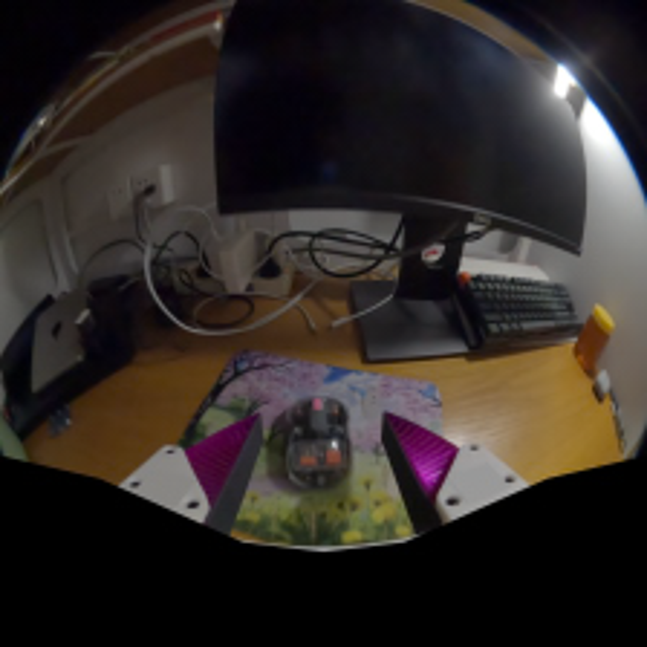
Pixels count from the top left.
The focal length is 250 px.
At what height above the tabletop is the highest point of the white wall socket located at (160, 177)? 9.8 inches
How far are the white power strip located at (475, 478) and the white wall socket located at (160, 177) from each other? 23.1 inches
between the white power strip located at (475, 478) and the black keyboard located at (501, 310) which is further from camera the black keyboard
